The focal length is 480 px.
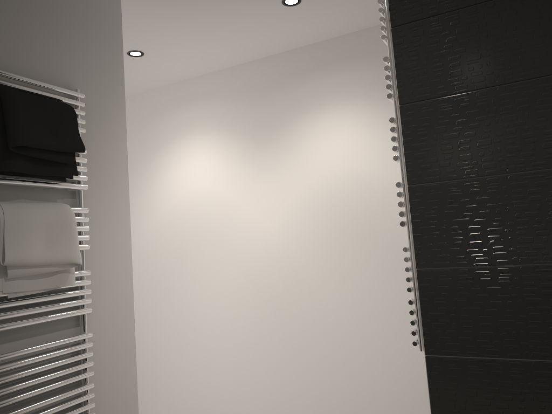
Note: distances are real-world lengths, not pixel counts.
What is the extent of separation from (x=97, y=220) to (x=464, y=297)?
1.39m

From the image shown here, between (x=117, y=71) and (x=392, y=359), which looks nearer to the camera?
(x=117, y=71)

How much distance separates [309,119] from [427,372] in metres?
1.92

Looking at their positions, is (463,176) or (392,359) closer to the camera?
(463,176)

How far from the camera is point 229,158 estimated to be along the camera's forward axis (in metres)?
3.41

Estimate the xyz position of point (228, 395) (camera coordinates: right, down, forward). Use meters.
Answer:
(-0.33, 1.41, 3.30)

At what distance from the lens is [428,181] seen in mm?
1587

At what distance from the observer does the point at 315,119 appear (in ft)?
10.2

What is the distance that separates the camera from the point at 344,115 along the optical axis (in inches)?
119

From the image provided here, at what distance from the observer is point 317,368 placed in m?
3.00

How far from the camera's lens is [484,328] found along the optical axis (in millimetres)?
1483

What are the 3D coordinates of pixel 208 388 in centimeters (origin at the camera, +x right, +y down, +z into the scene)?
(-48, 139, 338)

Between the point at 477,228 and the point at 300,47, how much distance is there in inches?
80.8

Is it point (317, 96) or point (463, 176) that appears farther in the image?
point (317, 96)

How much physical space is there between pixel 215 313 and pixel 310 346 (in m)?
0.75

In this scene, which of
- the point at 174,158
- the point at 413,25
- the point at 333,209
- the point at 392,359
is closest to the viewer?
the point at 413,25

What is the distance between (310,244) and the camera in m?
3.07

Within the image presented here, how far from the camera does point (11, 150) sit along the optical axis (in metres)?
1.50

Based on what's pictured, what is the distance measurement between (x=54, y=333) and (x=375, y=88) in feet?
7.16

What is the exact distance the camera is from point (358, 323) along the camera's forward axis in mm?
2895

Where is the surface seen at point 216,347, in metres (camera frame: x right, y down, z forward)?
(-0.42, 1.10, 3.37)

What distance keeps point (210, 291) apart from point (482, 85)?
244 centimetres

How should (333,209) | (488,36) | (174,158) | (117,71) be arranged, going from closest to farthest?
(488,36), (117,71), (333,209), (174,158)
